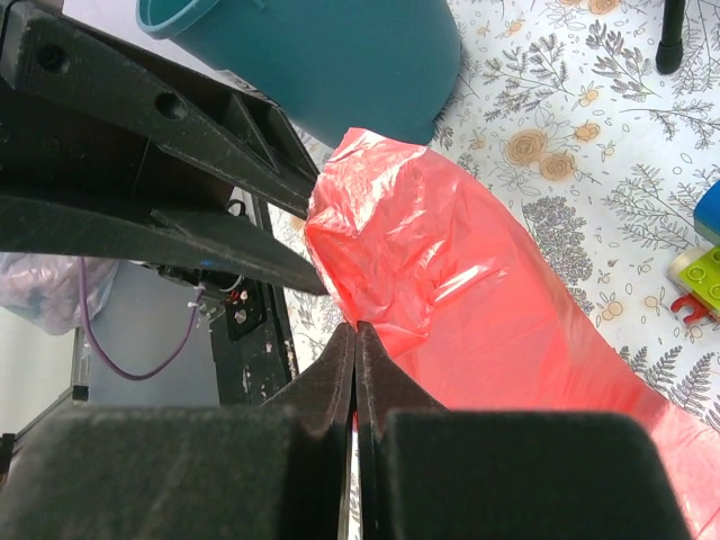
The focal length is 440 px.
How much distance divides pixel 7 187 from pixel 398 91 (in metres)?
0.368

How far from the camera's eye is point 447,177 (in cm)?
17.0

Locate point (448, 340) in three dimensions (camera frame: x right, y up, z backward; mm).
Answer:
(34, -26, -174)

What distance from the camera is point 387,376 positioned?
0.097 m

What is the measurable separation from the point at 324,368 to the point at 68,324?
3.278 ft

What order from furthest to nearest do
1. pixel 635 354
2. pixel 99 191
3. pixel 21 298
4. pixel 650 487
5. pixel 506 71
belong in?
pixel 21 298 → pixel 506 71 → pixel 635 354 → pixel 99 191 → pixel 650 487

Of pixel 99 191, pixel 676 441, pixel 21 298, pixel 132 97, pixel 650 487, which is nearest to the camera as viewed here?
pixel 650 487

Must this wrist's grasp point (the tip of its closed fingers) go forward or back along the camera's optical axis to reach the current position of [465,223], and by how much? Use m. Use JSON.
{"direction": "forward", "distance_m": 0.021}

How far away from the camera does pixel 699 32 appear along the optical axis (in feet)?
1.195

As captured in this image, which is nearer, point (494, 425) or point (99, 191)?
point (494, 425)

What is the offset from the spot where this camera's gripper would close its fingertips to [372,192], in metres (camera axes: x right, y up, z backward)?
(0.006, 0.050, -0.015)

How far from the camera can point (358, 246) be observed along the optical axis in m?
0.159

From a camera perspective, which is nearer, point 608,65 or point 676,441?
point 676,441

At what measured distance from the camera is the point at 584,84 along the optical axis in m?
0.411

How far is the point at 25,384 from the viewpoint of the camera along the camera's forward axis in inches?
42.13

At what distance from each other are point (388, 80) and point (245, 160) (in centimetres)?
31.4

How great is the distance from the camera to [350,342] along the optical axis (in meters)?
0.124

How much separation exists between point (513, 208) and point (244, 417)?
422 millimetres

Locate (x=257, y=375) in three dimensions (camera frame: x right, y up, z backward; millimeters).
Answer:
(-133, -129, -567)

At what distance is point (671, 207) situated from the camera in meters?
0.337

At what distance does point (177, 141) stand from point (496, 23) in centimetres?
47.9

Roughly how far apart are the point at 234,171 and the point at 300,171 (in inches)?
1.57

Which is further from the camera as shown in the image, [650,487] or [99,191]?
[99,191]

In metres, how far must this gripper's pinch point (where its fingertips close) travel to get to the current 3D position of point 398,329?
0.021

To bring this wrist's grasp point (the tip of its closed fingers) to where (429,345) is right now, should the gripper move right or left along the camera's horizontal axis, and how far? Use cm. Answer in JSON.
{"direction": "right", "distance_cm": 2.8}

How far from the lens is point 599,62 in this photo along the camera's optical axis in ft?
1.343

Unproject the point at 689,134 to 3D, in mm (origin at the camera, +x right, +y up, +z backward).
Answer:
(260, 111, -345)
